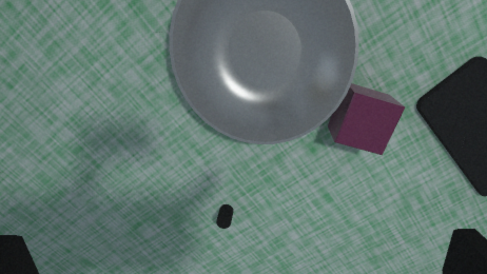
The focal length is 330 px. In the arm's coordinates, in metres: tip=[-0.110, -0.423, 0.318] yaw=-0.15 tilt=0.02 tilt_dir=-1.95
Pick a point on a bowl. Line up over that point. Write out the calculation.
Bowl: pixel (264, 55)
Going straight down, the gripper lands at: (264, 65)
Error right in the image ≈ -0.001 m
Error up in the image ≈ 0.010 m
Image right, in the arm's axes = (cos(yaw), sin(yaw)) = (cos(-0.15), sin(-0.15)) = (0.989, -0.149)
Image up, in the arm's axes = (-sin(yaw), cos(yaw)) = (0.149, 0.989)
Move = error right × image right + error up × image up = -0.001 × (0.989, -0.149) + 0.010 × (0.149, 0.989) = (0.001, 0.010) m
Goal = tip + move = (-0.110, -0.423) + (0.001, 0.010) = (-0.109, -0.413) m
Length of the move = √(0.001² + 0.010²) = 0.010 m
Lined up already (within 0.02 m)? 0.010 < 0.02, so yes
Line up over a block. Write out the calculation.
Block: pixel (365, 119)
Going straight down, the gripper lands at: (264, 65)
Error right in the image ≈ 0.095 m
Error up in the image ≈ -0.043 m
Image right, in the arm's axes = (cos(yaw), sin(yaw)) = (cos(-0.15), sin(-0.15)) = (0.989, -0.149)
Image up, in the arm's axes = (-sin(yaw), cos(yaw)) = (0.149, 0.989)
Move = error right × image right + error up × image up = 0.095 × (0.989, -0.149) + (-0.043) × (0.149, 0.989) = (0.088, -0.057) m
Goal = tip + move = (-0.110, -0.423) + (0.088, -0.057) = (-0.022, -0.480) m
Length of the move = √(0.088² + (-0.057)²) = 0.105 m
Lined up already (within 0.02 m)? 0.105 ≥ 0.02, so no
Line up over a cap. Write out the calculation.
Cap: pixel (225, 216)
Going straight down, the gripper lands at: (264, 65)
Error right in the image ≈ -0.053 m
Error up in the image ≈ -0.168 m
Image right, in the arm's axes = (cos(yaw), sin(yaw)) = (cos(-0.15), sin(-0.15)) = (0.989, -0.149)
Image up, in the arm's axes = (-sin(yaw), cos(yaw)) = (0.149, 0.989)
Move = error right × image right + error up × image up = -0.053 × (0.989, -0.149) + (-0.168) × (0.149, 0.989) = (-0.077, -0.158) m
Goal = tip + move = (-0.110, -0.423) + (-0.077, -0.158) = (-0.187, -0.581) m
Length of the move = √((-0.077)² + (-0.158)²) = 0.176 m
Lined up already (within 0.02 m)? 0.176 ≥ 0.02, so no
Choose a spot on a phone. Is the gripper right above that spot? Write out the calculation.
Phone: pixel (480, 126)
Going straight down, the gripper lands at: (264, 65)
Error right in the image ≈ 0.232 m
Error up in the image ≈ -0.069 m
Image right, in the arm's axes = (cos(yaw), sin(yaw)) = (cos(-0.15), sin(-0.15)) = (0.989, -0.149)
Image up, in the arm's axes = (-sin(yaw), cos(yaw)) = (0.149, 0.989)
Move = error right × image right + error up × image up = 0.232 × (0.989, -0.149) + (-0.069) × (0.149, 0.989) = (0.219, -0.103) m
Goal = tip + move = (-0.110, -0.423) + (0.219, -0.103) = (0.109, -0.526) m
Length of the move = √(0.219² + (-0.103)²) = 0.242 m
Lined up (within 0.02 m)? 0.242 ≥ 0.02, so no
